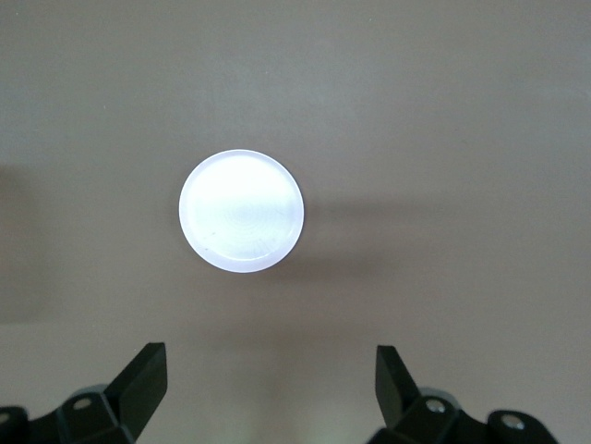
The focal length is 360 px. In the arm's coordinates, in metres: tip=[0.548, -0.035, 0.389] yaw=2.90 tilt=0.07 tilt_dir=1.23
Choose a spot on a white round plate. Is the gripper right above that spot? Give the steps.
White round plate: pixel (241, 203)
Spot straight below the gripper: (289, 216)
Error right in the picture ≈ -0.073 m
Error up in the picture ≈ 0.019 m
Picture right, in the arm's axes = (cos(yaw), sin(yaw)) = (cos(2.90), sin(2.90)) = (-0.971, 0.239)
Picture up, in the arm's axes = (-sin(yaw), cos(yaw)) = (-0.239, -0.971)
Move = error right × picture right + error up × picture up = -0.073 × (-0.971, 0.239) + 0.019 × (-0.239, -0.971) = (0.066, -0.036) m
Goal = tip + move = (0.548, -0.035) + (0.066, -0.036) = (0.614, -0.071) m
Length of the move = √(0.066² + (-0.036)²) = 0.075 m
Lined up (within 0.02 m)? 0.075 ≥ 0.02, so no
